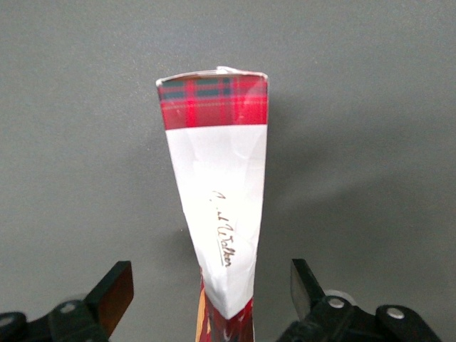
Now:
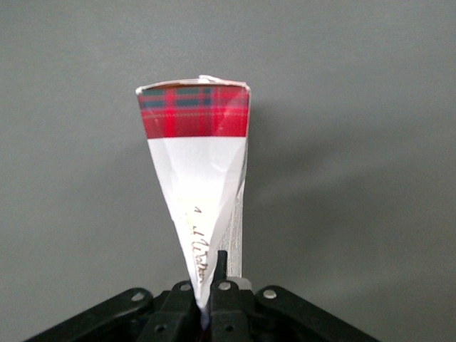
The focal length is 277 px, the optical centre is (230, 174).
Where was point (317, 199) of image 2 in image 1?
[360, 219]
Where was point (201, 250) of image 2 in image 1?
moved
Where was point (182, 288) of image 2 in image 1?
on the gripper
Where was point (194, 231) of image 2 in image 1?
moved
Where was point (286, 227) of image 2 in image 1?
[319, 258]
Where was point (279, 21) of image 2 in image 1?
out of view
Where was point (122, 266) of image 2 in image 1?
hidden
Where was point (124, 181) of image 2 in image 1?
[104, 205]
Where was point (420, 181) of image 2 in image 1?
out of view
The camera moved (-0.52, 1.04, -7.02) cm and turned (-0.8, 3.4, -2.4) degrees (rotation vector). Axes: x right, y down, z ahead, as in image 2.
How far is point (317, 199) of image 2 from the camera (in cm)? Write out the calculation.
Match in image 1: (360, 219)
Lens distortion: small
Corrected for the turn = (360, 219) rotated by (0.8, -3.4, 2.4) degrees = (338, 219)
Shift in x = 338 - 317 = 21 px
Pixels from centre = 338 - 230 = 108 px
Depth = (focal length * move right - pixels from centre * move ahead) / shift = (277 * (-0.52) - 108 * (-7.02)) / 21 = (-144.04 - (-758.16)) / 21 = 614.12 / 21 = 29.2 cm
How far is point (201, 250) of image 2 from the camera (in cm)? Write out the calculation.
Match in image 1: it moved, so can't triangulate
Depth by eye: about 12.7 cm
